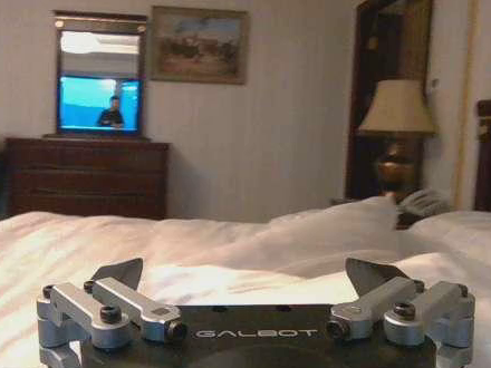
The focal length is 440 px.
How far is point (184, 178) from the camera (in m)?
3.699
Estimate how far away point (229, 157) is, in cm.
373.1
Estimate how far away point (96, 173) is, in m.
3.144
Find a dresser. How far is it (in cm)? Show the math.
Location: (67, 176)
Edges: (9, 175), (165, 180)
Apparent span = sqrt((165 - 9)^2 + (180 - 175)^2) = 156 px
Real span: about 108.8 cm
Distance = focal length * real span / apparent span = 440 * 108.8 / 156 = 306.9 cm
